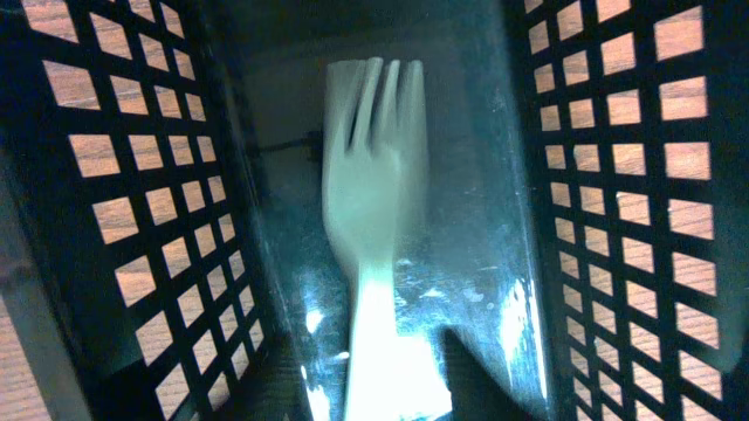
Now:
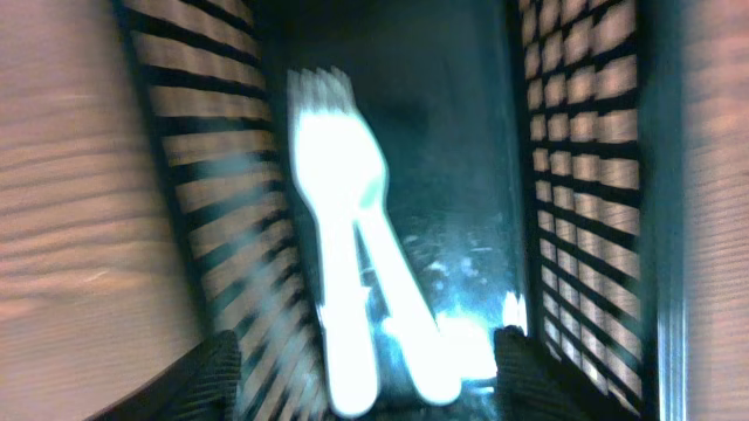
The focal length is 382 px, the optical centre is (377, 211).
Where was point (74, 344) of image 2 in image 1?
out of view
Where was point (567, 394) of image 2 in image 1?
on the gripper
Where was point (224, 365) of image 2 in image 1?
on the gripper
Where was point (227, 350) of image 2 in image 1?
on the gripper
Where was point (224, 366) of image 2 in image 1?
on the gripper
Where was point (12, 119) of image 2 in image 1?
out of view
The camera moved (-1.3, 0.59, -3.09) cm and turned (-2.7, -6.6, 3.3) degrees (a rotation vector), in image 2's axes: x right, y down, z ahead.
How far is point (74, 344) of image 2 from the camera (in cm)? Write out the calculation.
Same point in image 1: out of view, so can't triangulate
Depth by eye ≈ 20.1 cm
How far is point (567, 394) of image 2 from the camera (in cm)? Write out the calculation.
Same point in image 1: it moves with the camera, so can't triangulate
Depth by eye ≈ 6.1 cm
